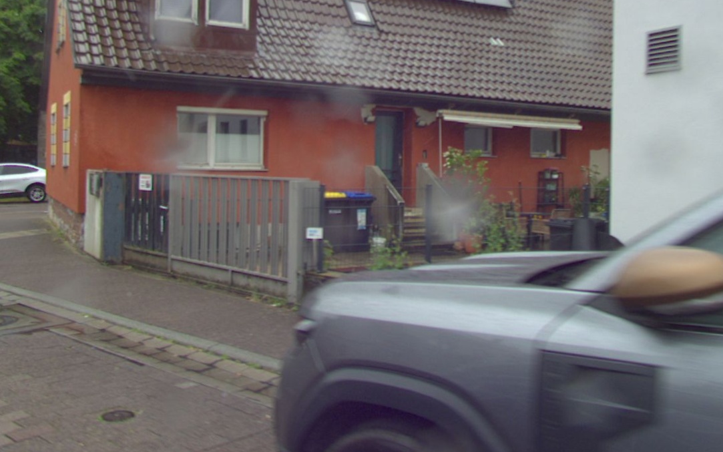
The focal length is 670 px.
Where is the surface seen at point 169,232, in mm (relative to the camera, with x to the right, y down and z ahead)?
(-2594, 84, 8978)

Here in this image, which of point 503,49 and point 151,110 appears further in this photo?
point 503,49

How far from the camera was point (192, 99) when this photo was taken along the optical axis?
11.5 metres

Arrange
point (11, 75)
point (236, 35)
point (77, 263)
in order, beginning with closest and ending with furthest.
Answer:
point (77, 263)
point (236, 35)
point (11, 75)

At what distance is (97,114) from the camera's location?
1079cm

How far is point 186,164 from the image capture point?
1190 cm

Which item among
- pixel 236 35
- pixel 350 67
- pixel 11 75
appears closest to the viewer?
pixel 236 35

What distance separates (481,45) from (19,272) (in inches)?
437

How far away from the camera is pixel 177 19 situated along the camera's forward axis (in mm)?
11574

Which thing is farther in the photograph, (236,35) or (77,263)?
(236,35)

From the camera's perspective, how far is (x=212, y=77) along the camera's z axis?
11.0 m

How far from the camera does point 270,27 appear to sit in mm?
13125

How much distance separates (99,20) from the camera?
11307 millimetres

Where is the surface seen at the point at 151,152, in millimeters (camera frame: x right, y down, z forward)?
(-3611, -1227, 11263)

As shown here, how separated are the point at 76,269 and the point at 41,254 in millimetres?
1897

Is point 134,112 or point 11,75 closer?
point 134,112

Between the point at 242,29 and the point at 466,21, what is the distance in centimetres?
653

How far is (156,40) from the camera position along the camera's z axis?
11.2 meters

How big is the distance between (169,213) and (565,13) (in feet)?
45.5

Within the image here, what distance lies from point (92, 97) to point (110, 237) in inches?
98.4

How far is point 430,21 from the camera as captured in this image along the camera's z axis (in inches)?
611

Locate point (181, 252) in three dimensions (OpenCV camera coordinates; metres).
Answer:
(-2.41, 0.34, 8.90)

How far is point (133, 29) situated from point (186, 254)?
505 cm
